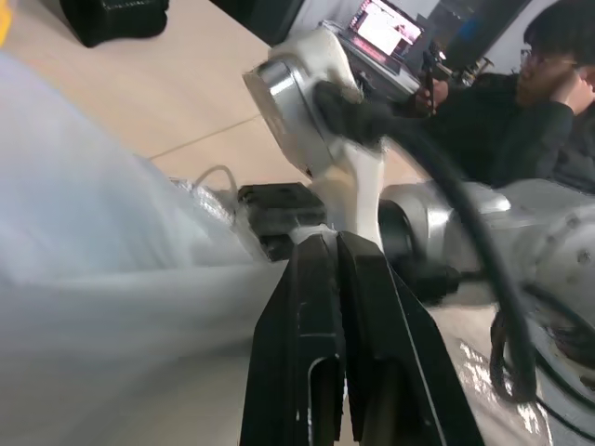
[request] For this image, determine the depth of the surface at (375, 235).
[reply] Approximately 13.9 centimeters.
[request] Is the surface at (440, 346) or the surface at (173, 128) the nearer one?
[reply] The surface at (440, 346).
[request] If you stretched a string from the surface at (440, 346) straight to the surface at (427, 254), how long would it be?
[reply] Approximately 11.7 centimeters.
